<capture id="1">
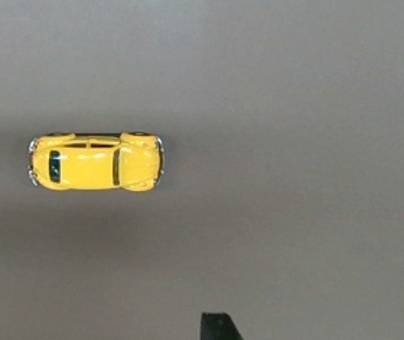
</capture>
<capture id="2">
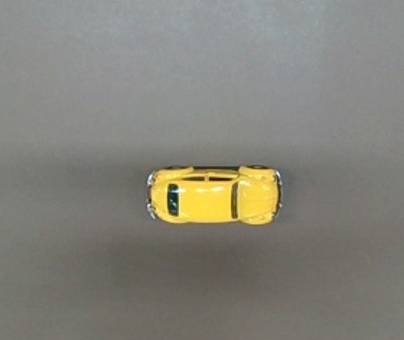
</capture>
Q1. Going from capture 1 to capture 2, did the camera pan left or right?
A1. left

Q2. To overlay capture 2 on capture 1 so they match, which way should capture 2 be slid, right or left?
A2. left

